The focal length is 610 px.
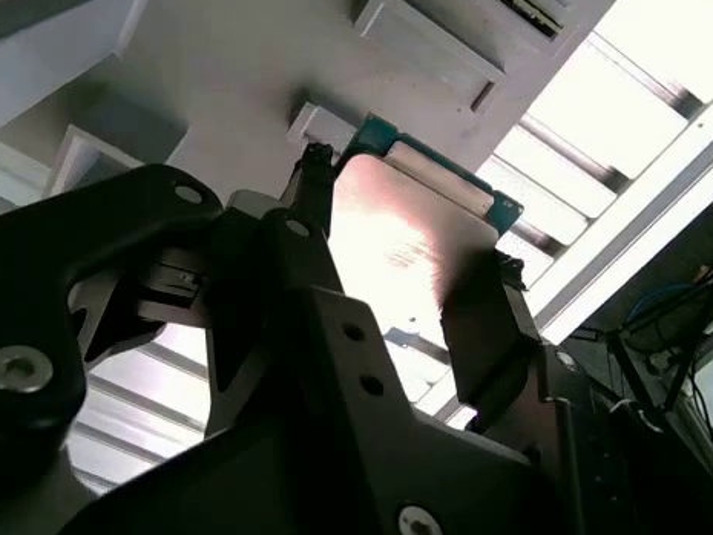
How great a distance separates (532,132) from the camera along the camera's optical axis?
252mm

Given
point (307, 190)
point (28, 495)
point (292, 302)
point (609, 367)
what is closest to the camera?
point (28, 495)

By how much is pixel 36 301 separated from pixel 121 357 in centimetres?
26.6

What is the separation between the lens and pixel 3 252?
0.077 meters

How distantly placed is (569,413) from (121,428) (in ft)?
1.030

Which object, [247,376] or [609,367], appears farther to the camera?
[609,367]

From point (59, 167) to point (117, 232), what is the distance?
0.143 meters

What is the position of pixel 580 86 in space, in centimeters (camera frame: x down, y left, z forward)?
(-7.1, -8.8, 24.0)

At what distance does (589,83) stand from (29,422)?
0.772 feet

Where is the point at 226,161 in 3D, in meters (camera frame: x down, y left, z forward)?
(-0.044, 0.054, 0.253)

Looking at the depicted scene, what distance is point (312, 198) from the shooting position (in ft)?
0.412

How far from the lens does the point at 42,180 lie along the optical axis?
26.7 centimetres

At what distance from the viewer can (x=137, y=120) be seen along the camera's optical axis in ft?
0.756

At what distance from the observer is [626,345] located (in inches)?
52.30

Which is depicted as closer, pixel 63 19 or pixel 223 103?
pixel 63 19

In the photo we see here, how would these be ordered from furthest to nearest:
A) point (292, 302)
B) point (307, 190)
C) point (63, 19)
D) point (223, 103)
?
1. point (223, 103)
2. point (63, 19)
3. point (307, 190)
4. point (292, 302)

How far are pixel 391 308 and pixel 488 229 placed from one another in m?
0.033

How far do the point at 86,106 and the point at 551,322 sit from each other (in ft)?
0.761

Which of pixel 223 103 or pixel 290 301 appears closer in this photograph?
pixel 290 301

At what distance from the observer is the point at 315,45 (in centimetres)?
22.7

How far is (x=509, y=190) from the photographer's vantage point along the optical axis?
0.872 feet

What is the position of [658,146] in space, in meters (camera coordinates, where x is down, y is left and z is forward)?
(-0.050, -0.126, 0.253)

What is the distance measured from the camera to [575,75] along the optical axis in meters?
0.238
